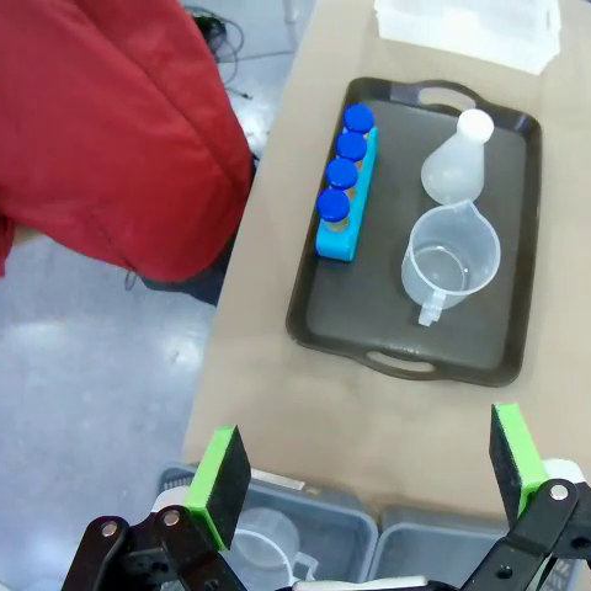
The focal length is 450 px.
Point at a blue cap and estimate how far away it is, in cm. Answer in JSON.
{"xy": [331, 202], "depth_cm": 46.7}
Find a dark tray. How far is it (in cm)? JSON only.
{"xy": [351, 310], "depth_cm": 54.7}
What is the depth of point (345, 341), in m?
0.540
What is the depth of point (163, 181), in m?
0.505
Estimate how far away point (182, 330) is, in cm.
153.1
